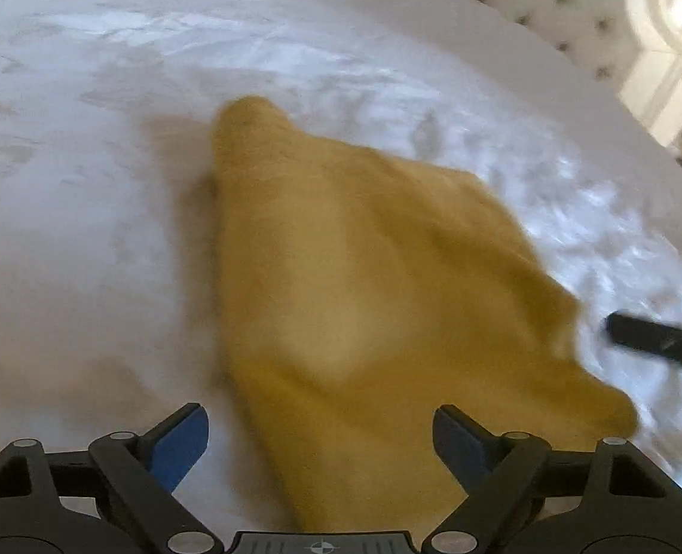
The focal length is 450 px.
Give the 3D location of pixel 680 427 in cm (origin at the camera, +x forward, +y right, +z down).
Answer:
(25.6, 26.9, 11.1)

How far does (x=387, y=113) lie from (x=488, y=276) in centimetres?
24.7

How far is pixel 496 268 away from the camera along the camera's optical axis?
0.232 metres

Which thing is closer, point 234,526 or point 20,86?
point 234,526

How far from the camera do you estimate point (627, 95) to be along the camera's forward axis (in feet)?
3.650

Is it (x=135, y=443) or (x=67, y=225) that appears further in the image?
(x=67, y=225)

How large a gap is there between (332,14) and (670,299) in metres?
0.680

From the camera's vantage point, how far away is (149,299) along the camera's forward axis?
6.62 inches

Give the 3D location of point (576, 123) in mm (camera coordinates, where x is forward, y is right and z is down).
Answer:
(748, 465, -308)

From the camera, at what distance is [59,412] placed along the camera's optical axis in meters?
0.122

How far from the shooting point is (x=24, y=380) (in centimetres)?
12.3

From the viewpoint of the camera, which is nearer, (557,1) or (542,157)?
(542,157)

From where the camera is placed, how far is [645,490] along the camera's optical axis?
6.5 centimetres

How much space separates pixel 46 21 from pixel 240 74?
234mm

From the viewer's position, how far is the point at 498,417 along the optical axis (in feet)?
0.559

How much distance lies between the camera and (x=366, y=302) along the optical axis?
186mm

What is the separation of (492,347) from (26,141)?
28.1cm

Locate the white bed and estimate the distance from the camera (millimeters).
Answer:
(28, 180), 185 millimeters
